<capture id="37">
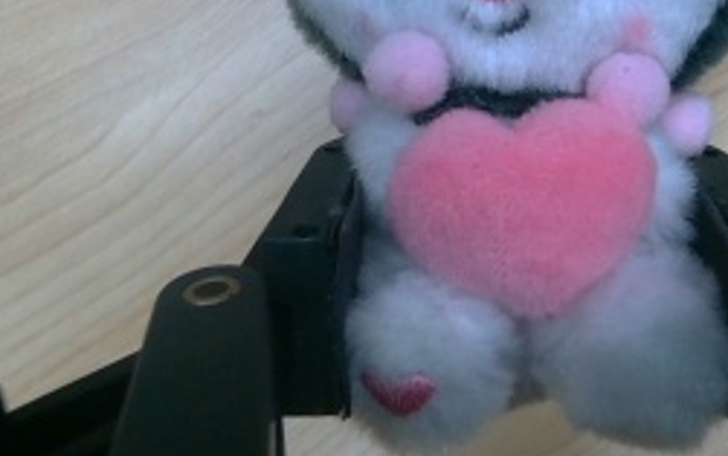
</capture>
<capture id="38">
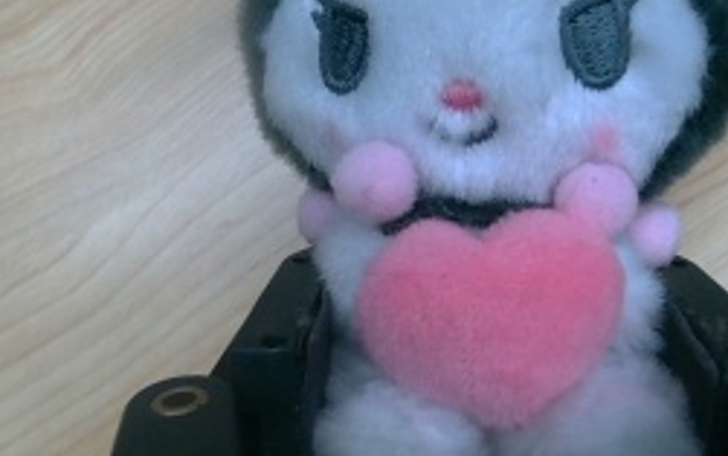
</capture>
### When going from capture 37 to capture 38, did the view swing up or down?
Up

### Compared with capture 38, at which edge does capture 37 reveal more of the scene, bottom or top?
Bottom

